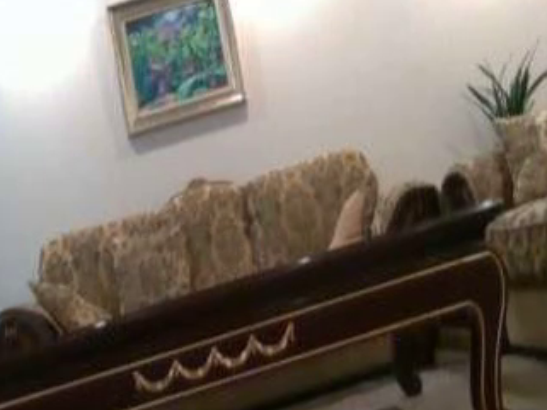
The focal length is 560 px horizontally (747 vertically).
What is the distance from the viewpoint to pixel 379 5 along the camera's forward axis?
3812 mm

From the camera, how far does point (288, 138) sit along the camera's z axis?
12.004 ft

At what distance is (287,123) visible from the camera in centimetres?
366.8

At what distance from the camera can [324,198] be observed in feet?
10.851

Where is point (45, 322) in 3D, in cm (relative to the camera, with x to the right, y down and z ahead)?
(-108.6, 41.3, 249.4)

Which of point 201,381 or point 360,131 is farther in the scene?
point 360,131

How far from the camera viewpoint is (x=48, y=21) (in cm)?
354.7

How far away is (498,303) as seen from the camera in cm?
158.9

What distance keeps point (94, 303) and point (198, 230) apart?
68.0cm

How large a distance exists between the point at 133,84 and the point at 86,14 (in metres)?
0.461

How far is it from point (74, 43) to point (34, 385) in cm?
250.1

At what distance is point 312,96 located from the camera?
3.704 m

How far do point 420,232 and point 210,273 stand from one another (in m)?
1.738

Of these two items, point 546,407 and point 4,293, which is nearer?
point 546,407

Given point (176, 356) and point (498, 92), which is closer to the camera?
point (176, 356)

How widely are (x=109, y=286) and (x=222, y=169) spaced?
0.944 m

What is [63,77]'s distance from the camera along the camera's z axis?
3.522 m

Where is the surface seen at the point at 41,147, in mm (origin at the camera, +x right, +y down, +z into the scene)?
(-1494, -283, 3460)

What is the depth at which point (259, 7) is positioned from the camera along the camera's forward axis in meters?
3.722

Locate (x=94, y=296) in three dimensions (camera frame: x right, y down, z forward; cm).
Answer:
(-103.5, 39.3, 307.4)

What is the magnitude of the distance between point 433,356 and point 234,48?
191.5 centimetres
